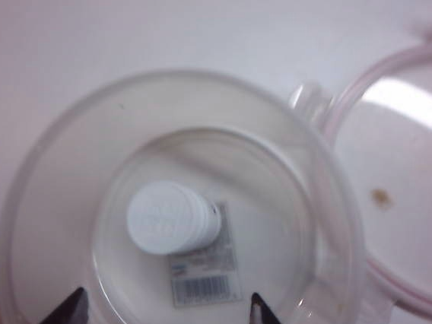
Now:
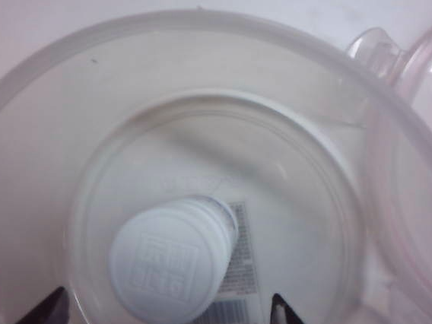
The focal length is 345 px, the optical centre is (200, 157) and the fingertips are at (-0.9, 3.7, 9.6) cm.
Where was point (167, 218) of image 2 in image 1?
[165, 186]
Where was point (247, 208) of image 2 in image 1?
[228, 205]
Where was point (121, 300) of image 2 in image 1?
[133, 241]
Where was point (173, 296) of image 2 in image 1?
[166, 234]
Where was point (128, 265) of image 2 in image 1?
[139, 217]
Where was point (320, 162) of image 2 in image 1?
[281, 173]
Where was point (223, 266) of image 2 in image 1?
[202, 224]
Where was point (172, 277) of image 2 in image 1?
[166, 223]
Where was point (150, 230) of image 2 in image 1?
[153, 195]
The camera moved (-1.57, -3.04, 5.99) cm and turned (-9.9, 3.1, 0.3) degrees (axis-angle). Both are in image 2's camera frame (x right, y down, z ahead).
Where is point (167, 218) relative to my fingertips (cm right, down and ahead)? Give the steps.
Match in image 1: (165, 186)
Lens distortion: small
With the camera's turn undone = (165, 186) rotated by (9.9, -3.1, -0.3) degrees = (146, 126)
Parallax in y = 126 - 218 = -92 px
Pixels from centre = 126 - 157 = -31 px
Depth = (focal length · move down - pixels from centre · move ahead) / parallax = (345 · (-3.04) - (-31) · 5.99) / (-92) = (-1048.8 - (-185.69)) / (-92) = -863.11 / (-92) = 9.4 cm
Right of the camera = (x - centre x) · depth / focal length = (167 - 200) · 9.4 / 345 = -0.9 cm
Down from the camera = (y - centre y) · depth / focal length = (218 - 157) · 9.4 / 345 = 1.7 cm
From the fingertips = (right, down, depth) - fingertips = (-0.9, 1.7, 9.4) - (-0.9, 3.7, 9.6) = (0.0, -2.0, -0.2) cm
Between the fingers? no
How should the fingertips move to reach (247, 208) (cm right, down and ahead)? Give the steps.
Match in image 1: (228, 205)
Lens distortion: small
With the camera's turn undone = (228, 205) rotated by (9.9, -3.1, -0.3) degrees = (209, 145)
Parallax in y = 145 - 208 = -63 px
Pixels from centre = 145 - 157 = -12 px
Depth = (focal length · move down - pixels from centre · move ahead) / parallax = (345 · (-3.04) - (-12) · 5.99) / (-63) = (-1048.8 - (-71.88)) / (-63) = -976.92 / (-63) = 15.5 cm
Right of the camera = (x - centre x) · depth / focal length = (247 - 200) · 15.5 / 345 = 2.1 cm
Down from the camera = (y - centre y) · depth / focal length = (208 - 157) · 15.5 / 345 = 2.3 cm
From the fingertips = (right, down, depth) - fingertips = (2.1, 2.3, 15.5) - (-0.9, 3.7, 9.6) = (3.0, -1.4, 5.9) cm
Between the fingers? no
